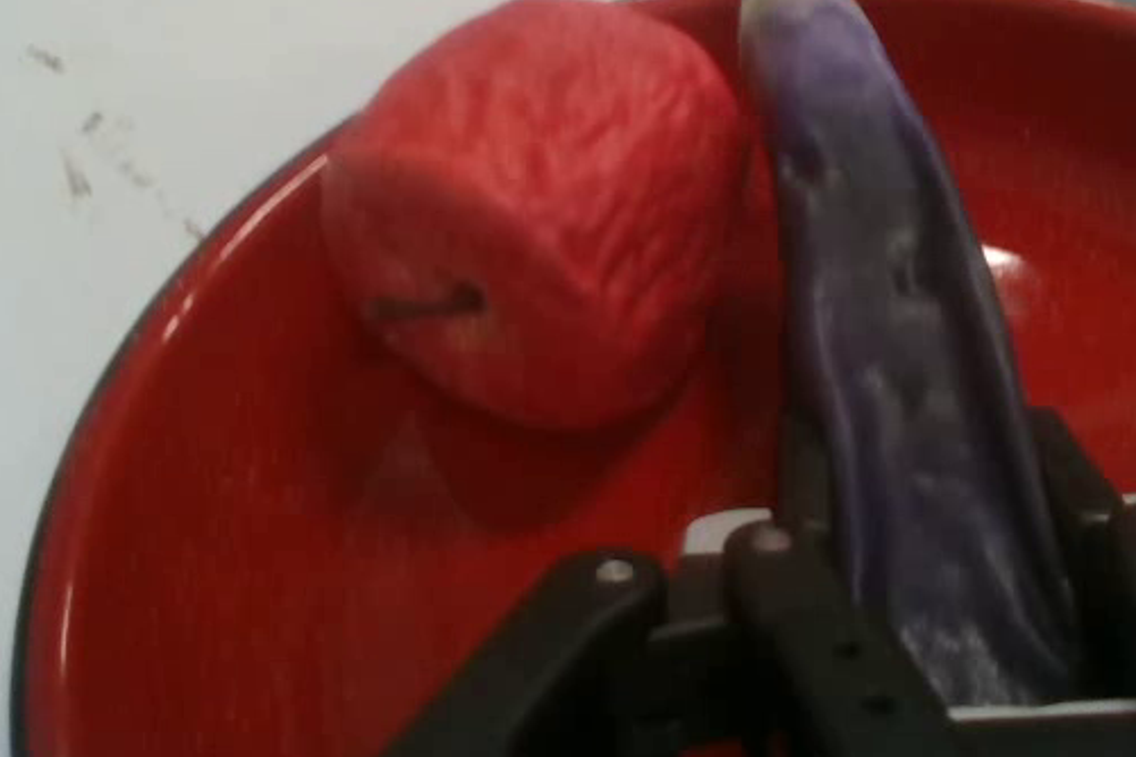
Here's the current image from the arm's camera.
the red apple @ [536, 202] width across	7 cm.
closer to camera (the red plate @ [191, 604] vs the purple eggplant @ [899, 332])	The purple eggplant.
